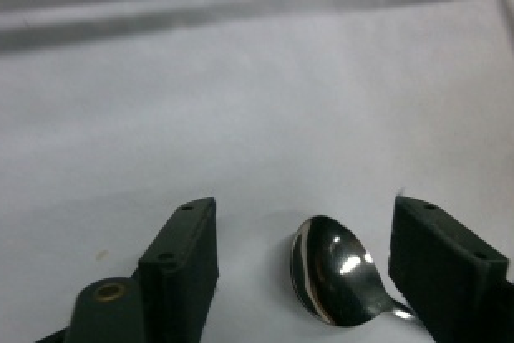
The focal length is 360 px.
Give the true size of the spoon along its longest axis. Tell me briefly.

Judging from the image, the spoon is about 4.0 cm long.

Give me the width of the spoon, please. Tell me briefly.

Measured across, the spoon comes to 2.7 cm.

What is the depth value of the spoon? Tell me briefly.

The spoon is at a depth of 11.9 cm.

